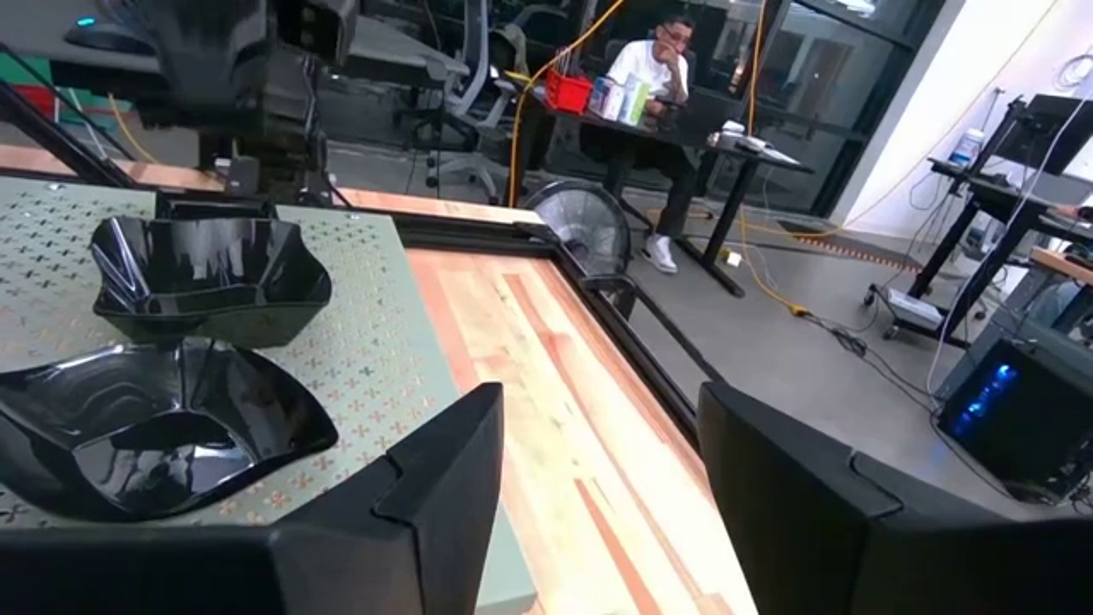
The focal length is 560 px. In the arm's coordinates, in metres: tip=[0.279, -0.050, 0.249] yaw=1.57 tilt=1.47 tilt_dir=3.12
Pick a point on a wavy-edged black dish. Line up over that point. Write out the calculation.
Wavy-edged black dish: at (146, 426)
Going straight down, the gripper lands: below the image
Gap right in the image: about -0.141 m
Gap up in the image: about 0.069 m
Image right, in the arm's axes = (cos(yaw), sin(yaw)) = (cos(1.57), sin(1.57)) = (0.001, 1.000)
Image up, in the arm's axes = (-sin(yaw), cos(yaw)) = (-1.000, 0.001)
Move = gap right * image right + gap up * image up = -0.141 * (0.001, 1.000) + 0.069 * (-1.000, 0.001) = (-0.069, -0.141) m
New position = tip + move = (0.279, -0.050) + (-0.069, -0.141) = (0.210, -0.191) m
Distance to move = sqrt((-0.069)^2 + (-0.141)^2) = 0.157 m
Lined up to begin with (within 0.02 m)? 0.157 >= 0.02, so no
